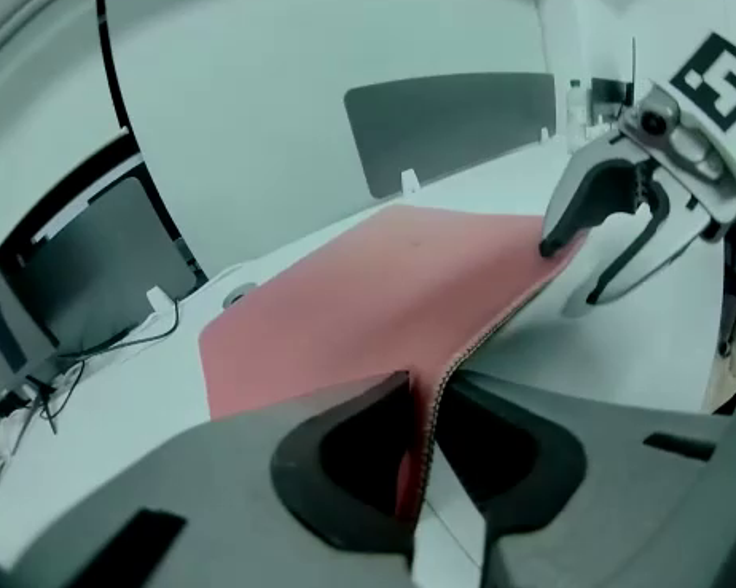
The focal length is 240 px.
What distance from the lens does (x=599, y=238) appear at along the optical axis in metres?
0.221

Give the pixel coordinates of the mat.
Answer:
[367,311]

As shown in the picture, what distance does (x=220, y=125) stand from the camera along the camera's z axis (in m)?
0.527

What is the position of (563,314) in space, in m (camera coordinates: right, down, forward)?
(0.181, 0.026, 0.183)

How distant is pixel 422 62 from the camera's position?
58.0cm

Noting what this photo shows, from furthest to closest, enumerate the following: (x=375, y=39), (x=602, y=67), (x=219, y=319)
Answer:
(x=602, y=67)
(x=375, y=39)
(x=219, y=319)

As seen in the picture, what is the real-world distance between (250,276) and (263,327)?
208mm

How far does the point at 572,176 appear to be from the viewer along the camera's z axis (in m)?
0.128

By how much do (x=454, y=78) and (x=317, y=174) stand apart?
0.473 meters

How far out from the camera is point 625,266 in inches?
4.06

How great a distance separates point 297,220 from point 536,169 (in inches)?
27.69

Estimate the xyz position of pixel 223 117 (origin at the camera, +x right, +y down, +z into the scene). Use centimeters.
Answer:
(-41.5, -45.2, 51.9)

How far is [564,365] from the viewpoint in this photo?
0.154m

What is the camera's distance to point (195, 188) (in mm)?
590

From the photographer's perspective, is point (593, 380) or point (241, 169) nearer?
point (593, 380)

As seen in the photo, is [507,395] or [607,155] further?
[607,155]

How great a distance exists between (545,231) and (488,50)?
1085mm

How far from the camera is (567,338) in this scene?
166 millimetres
